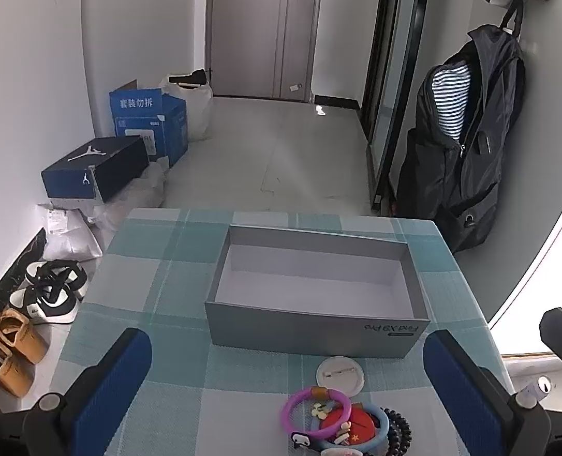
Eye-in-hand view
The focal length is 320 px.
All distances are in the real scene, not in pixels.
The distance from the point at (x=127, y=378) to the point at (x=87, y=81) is 1382 mm.
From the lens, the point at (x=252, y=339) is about 257 mm away.
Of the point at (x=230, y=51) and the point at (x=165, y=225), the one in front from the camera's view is the point at (x=165, y=225).
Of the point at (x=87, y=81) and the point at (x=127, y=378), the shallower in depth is the point at (x=127, y=378).
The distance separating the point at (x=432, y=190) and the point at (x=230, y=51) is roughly 2229 mm.
